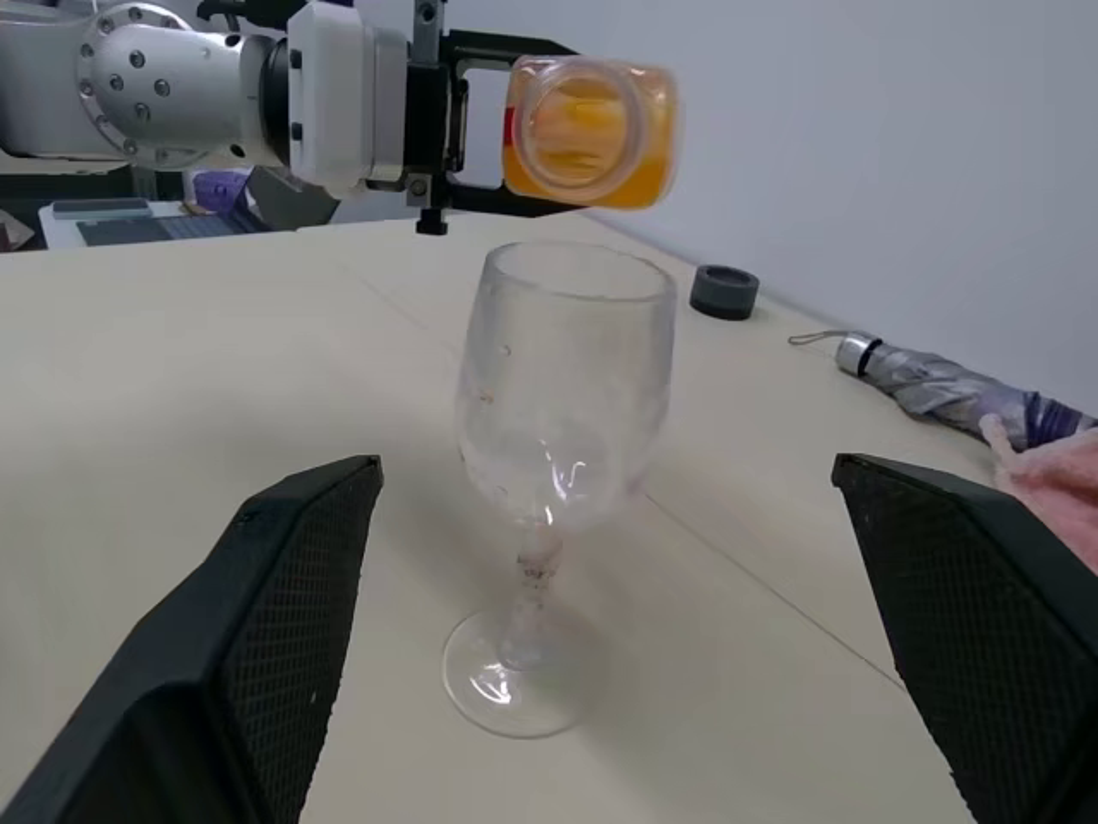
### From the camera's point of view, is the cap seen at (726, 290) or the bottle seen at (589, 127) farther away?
cap

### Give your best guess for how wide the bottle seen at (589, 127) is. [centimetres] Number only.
5.6

